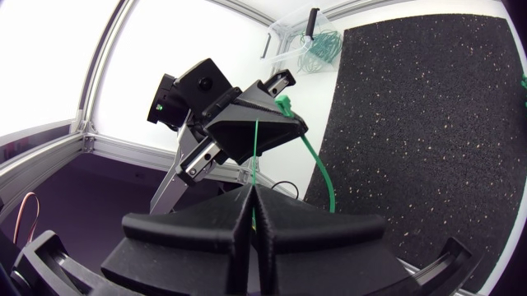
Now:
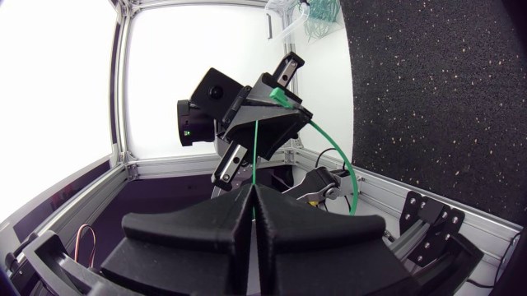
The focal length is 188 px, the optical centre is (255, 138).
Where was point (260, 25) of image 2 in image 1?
[259, 41]
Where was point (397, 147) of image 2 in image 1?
[352, 197]
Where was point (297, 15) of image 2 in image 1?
[297, 44]
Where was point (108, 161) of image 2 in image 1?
[69, 125]
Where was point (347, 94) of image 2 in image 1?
[318, 134]
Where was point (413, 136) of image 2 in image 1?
[371, 191]
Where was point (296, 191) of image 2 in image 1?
hidden
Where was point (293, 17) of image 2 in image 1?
[291, 45]
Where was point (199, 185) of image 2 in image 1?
[147, 176]
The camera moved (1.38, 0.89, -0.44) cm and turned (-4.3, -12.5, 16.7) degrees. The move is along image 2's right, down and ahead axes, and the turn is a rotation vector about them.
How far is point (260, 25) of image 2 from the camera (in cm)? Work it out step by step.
Same point in image 1: (259, 41)
Lens distortion: too large to triangulate
Depth by eye ≈ 75.7 cm
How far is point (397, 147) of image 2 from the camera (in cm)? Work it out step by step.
Same point in image 1: (352, 197)
Lens distortion: too large to triangulate
Depth by eye ≈ 34.7 cm
